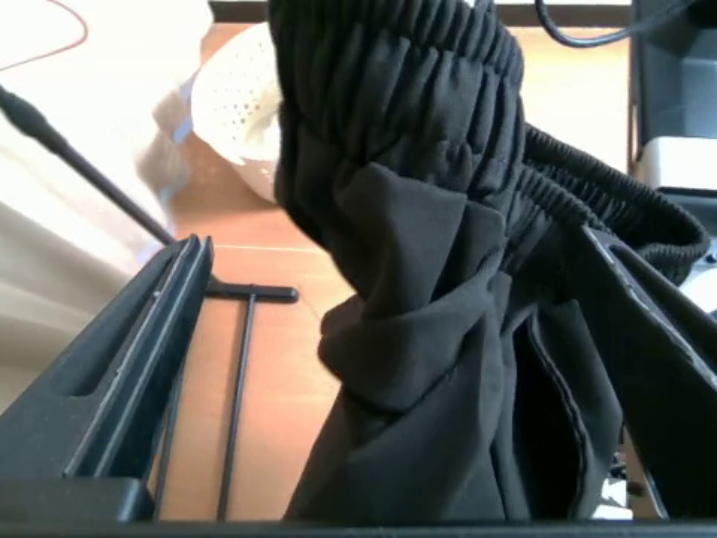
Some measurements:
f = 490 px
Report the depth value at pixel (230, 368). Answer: About 1250 millimeters
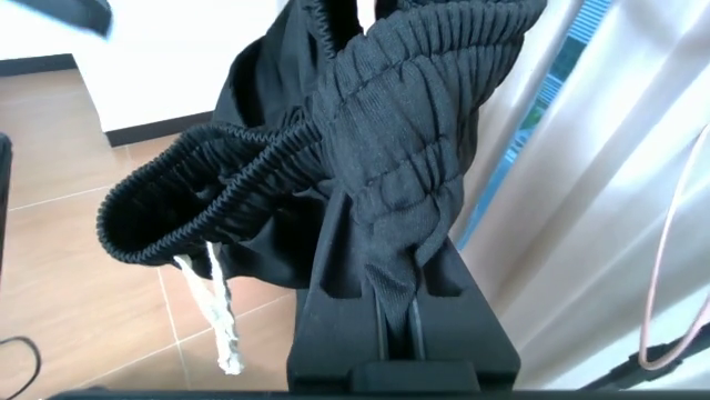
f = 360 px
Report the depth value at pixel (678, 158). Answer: About 518 millimeters
